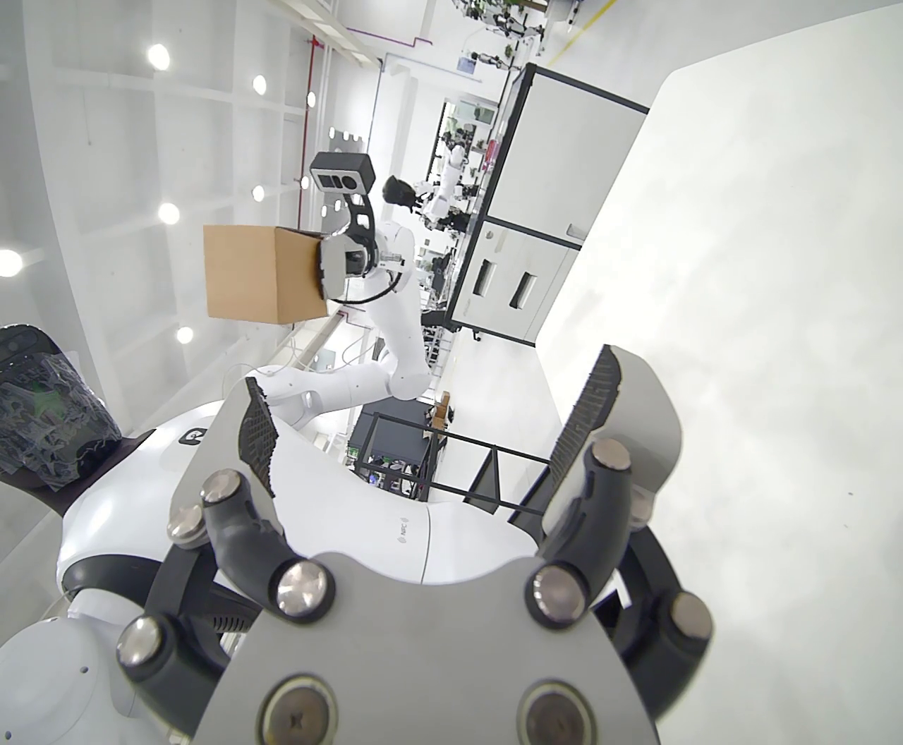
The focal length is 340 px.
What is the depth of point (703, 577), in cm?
27.8
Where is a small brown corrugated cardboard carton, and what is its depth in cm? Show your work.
Pixel: (262, 272)
Edges: (265, 226), (265, 322)
Span in the image = 322 - 226 = 96 px
Physical span ≈ 7.7 cm
Depth = focal length × physical span / span in the image = 340 × 7.7 / 96 = 27.3 cm
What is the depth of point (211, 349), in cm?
519.4
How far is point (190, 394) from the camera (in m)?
5.105
